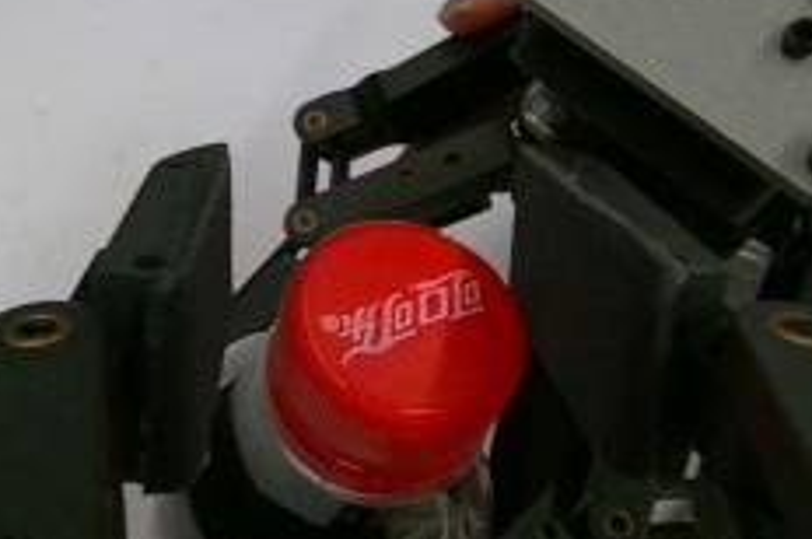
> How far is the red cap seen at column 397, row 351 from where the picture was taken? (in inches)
About 3.4 in.
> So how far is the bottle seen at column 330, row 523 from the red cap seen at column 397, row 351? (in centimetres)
About 4.1 cm.
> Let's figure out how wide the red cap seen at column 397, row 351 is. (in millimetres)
About 27 mm.
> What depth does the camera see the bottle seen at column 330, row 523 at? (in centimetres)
About 11.2 cm.
